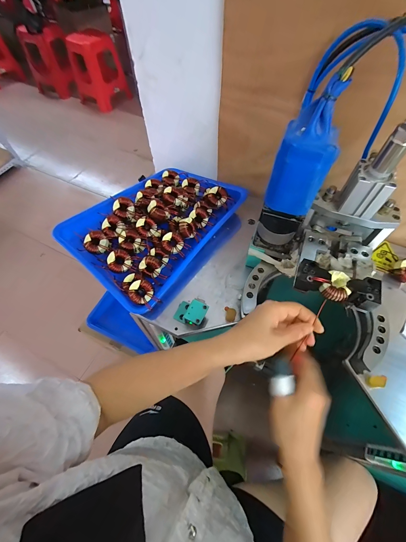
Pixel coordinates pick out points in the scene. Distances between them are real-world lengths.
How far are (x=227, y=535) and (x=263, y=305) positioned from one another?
284 millimetres

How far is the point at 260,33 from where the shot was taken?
332mm

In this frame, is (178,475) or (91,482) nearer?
(91,482)

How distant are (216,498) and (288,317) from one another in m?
0.28

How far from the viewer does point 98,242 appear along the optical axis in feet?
1.42

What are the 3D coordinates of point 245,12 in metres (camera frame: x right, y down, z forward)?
(0.057, -0.342, 0.324)

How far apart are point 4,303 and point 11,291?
81 mm

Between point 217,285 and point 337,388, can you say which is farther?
point 337,388

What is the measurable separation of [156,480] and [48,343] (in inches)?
64.02

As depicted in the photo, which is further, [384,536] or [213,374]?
[384,536]

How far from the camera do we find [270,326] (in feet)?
0.99

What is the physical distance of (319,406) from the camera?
1.021 ft

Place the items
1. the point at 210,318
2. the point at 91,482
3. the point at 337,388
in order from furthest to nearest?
1. the point at 337,388
2. the point at 210,318
3. the point at 91,482

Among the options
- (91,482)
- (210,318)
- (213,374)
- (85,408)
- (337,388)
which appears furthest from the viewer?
(337,388)

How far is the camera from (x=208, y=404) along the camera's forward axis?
0.60 m

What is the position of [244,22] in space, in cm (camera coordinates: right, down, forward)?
(5.7, -33.7, 33.2)

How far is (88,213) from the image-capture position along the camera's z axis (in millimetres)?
500

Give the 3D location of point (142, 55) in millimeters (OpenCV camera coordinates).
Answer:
(-112, -401, 455)

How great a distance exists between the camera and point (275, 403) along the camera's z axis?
0.31 m

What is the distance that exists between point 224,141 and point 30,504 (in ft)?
1.85

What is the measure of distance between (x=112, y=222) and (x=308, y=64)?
1.289 ft

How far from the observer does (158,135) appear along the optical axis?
595 mm

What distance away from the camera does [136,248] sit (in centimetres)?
45.2
